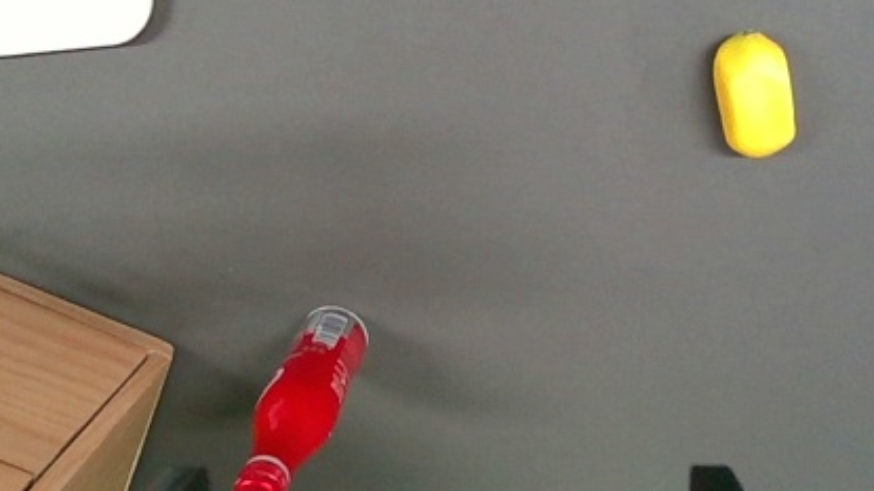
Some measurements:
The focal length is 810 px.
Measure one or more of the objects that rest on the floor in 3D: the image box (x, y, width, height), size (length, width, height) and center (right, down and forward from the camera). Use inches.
yellow object: [714, 32, 82, 126]; [3.1, 1.7, 1.9]; [7.9, -3.8, 20.0] in

